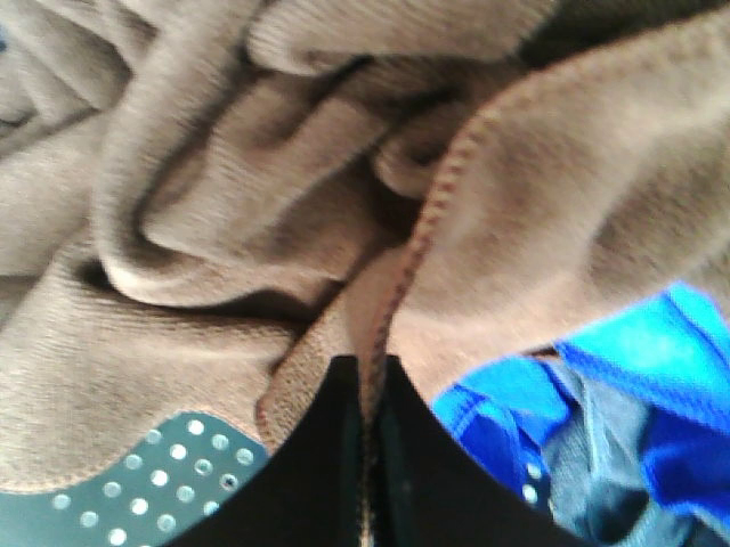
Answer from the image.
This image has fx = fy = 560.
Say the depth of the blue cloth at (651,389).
16.1 centimetres
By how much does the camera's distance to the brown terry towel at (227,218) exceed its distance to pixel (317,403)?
2.4 centimetres
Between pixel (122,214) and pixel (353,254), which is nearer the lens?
Pixel (122,214)
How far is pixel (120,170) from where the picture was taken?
12.0 centimetres
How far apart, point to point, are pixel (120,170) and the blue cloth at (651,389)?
15.1 centimetres
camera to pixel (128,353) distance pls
14.9 centimetres
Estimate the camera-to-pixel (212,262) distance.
13.2 centimetres
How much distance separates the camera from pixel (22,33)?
13.4 centimetres
